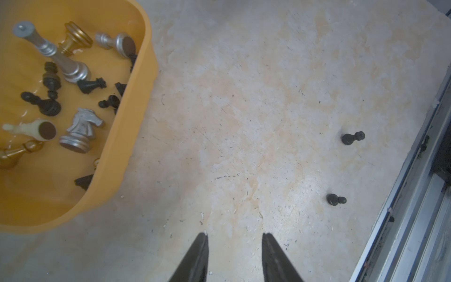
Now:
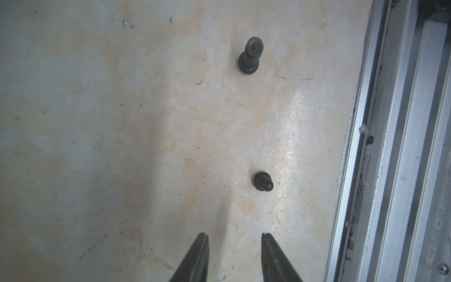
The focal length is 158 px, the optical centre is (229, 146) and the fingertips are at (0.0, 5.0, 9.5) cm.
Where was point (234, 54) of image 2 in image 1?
[341, 131]
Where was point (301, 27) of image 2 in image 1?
[375, 140]
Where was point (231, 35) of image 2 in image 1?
[343, 123]
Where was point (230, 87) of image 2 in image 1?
[333, 144]
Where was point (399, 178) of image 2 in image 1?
[405, 250]
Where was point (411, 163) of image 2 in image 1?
[415, 243]
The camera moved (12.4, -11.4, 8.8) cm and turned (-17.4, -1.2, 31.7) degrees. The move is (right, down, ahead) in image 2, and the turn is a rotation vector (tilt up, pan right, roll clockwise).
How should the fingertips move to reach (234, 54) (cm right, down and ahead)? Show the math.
Same point in image 1: (341, 131)
Lens distortion: small
Without the rotation = (341, 131) rotated by (17.4, 1.2, -31.7) degrees = (320, 11)
Disparity in x = 320 - 234 = 86 px
Pixels from centre = 320 - 229 = 91 px
Depth = (focal length * move right - pixels from centre * move ahead) / disparity = (158 * 12.4 - 91 * 8.8) / 86 = (1959.2 - 800.8) / 86 = 1158.4 / 86 = 13.5 cm
Right of the camera: about 0.4 cm
Down from the camera: about -7.4 cm
From the fingertips = (right, down, depth) - fingertips = (0.4, -7.4, 13.5) - (0.0, 5.0, 9.5) = (0.4, -12.4, 4.0) cm
Would closing now pinch that exact spot? no
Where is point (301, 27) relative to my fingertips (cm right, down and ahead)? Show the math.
Same point in image 1: (375, 140)
Lens distortion: small
Without the rotation = (375, 140) rotated by (17.4, 1.2, -31.7) degrees = (360, -2)
Disparity in x = 360 - 301 = 59 px
Pixels from centre = 360 - 229 = 131 px
Depth = (focal length * move right - pixels from centre * move ahead) / disparity = (158 * 12.4 - 131 * 8.8) / 59 = (1959.2 - 1152.8) / 59 = 806.4 / 59 = 13.7 cm
Right of the camera: about 6.3 cm
Down from the camera: about -9.7 cm
From the fingertips = (right, down, depth) - fingertips = (6.3, -9.7, 13.7) - (0.0, 5.0, 9.5) = (6.3, -14.7, 4.2) cm
Would closing now pinch that exact spot? no
